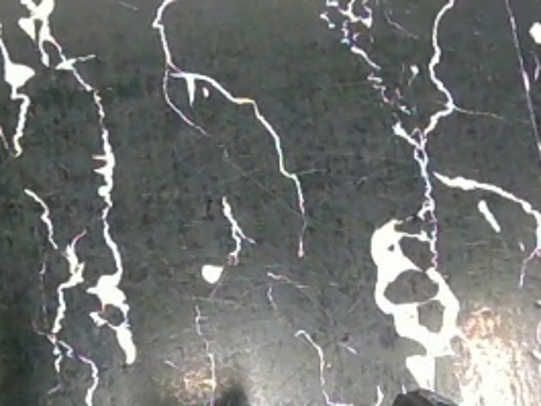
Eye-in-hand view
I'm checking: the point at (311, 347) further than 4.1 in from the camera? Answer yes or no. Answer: Yes.
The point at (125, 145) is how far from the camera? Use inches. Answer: 9.4 in.
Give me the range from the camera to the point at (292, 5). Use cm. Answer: 26.3 cm.
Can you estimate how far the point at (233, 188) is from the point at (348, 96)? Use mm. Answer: 48 mm.
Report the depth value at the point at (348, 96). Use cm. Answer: 26.0 cm.
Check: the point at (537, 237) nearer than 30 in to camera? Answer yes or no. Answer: Yes.
